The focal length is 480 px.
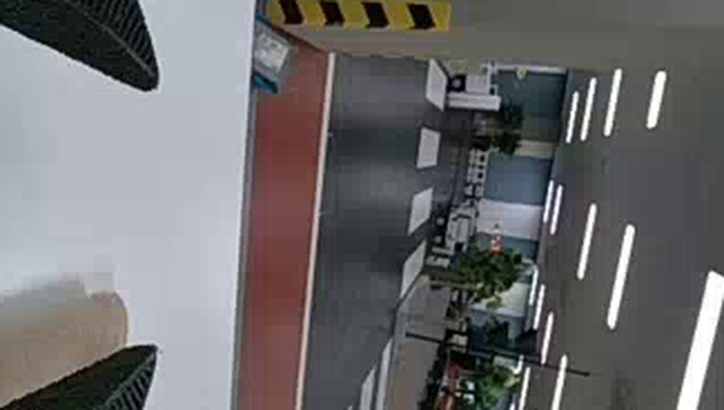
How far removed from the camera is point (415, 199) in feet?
22.922

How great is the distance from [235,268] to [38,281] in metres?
0.239

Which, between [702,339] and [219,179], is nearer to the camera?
[219,179]

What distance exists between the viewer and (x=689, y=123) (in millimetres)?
4588

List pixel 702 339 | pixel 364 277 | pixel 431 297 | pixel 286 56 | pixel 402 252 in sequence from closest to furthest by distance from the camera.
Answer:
pixel 286 56 < pixel 702 339 < pixel 364 277 < pixel 402 252 < pixel 431 297

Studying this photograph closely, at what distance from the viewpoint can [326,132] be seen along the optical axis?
10.652 ft

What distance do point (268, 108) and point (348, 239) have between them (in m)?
1.879

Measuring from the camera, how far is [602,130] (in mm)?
8417

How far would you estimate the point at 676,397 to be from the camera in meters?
3.877

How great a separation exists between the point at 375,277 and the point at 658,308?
2.757 meters

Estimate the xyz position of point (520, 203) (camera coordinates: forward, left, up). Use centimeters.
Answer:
(1281.7, -416.2, 2.5)

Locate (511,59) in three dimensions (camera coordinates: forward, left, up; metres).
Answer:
(2.478, -0.756, 0.741)

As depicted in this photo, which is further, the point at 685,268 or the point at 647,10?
the point at 685,268

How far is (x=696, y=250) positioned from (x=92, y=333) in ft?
15.322

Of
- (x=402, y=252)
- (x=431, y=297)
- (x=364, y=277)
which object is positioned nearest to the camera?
(x=364, y=277)

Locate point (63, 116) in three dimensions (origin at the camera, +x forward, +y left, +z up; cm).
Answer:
(29.7, 18.7, 5.5)

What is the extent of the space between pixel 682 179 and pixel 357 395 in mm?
3852

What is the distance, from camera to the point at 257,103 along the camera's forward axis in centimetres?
230.6

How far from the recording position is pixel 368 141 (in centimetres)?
424.5

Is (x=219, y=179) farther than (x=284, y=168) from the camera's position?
No

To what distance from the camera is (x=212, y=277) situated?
48.4 centimetres

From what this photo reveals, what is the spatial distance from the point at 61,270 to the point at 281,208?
2466 millimetres

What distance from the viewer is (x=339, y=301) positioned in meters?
4.112
